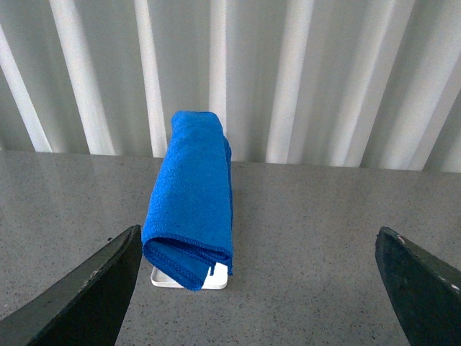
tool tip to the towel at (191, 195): 0.229 m.
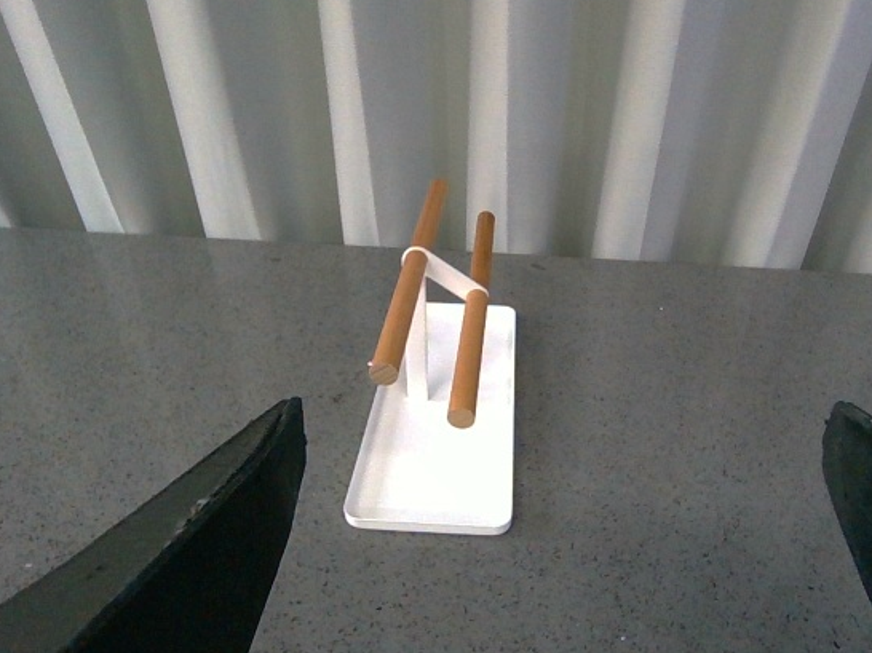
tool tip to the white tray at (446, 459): 0.365 m.
